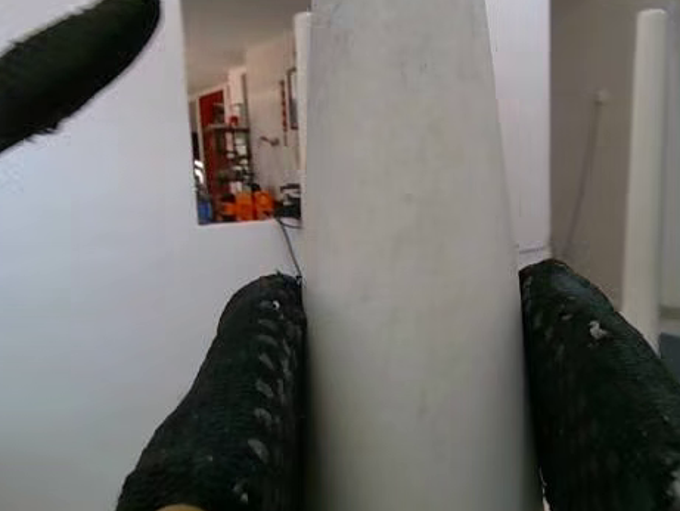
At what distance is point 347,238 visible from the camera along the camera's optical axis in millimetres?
84

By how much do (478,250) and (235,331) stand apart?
3.5 centimetres

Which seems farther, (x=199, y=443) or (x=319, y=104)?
(x=319, y=104)

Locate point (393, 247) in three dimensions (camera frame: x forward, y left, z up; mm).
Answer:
(80, -7, 1)

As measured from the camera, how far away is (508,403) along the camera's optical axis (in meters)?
0.079

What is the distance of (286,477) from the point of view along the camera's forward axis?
0.213 feet

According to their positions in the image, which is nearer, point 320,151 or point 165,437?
point 165,437

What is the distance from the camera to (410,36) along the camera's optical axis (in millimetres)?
83

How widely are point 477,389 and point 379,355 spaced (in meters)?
0.013

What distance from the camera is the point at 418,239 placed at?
0.079 metres

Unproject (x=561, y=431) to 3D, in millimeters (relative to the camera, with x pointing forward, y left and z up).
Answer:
(71, -27, -21)

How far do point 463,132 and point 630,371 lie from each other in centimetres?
3.9

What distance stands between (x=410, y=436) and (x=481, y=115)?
0.047m

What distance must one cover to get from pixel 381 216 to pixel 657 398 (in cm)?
4.0

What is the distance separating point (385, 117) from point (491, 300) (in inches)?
1.15

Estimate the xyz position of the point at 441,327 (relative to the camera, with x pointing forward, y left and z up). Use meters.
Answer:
(0.078, -0.014, -0.009)

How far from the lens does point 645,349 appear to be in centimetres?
6.9

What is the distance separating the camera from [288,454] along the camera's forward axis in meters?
0.066

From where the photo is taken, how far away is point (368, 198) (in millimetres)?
82

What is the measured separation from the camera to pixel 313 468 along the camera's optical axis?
0.078m
